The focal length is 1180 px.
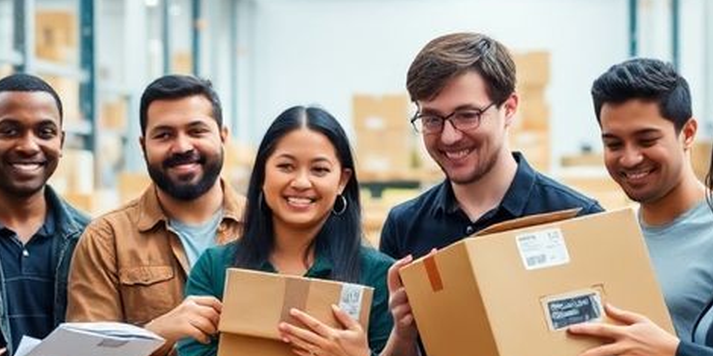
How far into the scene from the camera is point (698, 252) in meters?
2.37

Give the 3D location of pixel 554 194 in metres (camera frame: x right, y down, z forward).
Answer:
(0.39, 0.03, 2.36)

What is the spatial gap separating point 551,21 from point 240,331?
17.2m

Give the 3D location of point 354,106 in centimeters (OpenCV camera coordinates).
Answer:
(-2, -69, 1147)

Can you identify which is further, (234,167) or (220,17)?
(220,17)

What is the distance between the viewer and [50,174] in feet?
9.41

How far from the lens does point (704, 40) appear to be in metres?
13.3

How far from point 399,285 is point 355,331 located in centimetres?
15

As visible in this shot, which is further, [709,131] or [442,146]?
[709,131]

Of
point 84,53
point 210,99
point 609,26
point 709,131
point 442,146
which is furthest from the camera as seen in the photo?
point 609,26

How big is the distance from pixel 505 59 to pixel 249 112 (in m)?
17.9

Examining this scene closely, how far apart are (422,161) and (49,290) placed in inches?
351

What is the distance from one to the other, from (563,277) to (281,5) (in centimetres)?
1798

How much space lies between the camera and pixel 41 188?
9.17ft

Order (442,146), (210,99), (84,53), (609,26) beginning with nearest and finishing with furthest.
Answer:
(442,146) → (210,99) → (84,53) → (609,26)

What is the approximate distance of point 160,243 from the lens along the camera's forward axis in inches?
105

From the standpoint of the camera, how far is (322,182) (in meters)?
2.29

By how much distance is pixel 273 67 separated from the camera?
1977 centimetres

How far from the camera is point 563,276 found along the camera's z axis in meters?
1.93

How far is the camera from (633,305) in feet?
6.41

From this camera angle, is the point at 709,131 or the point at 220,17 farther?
the point at 220,17

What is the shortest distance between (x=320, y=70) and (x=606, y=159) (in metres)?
17.3

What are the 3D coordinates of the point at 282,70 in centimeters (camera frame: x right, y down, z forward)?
(-124, -180, 1974)
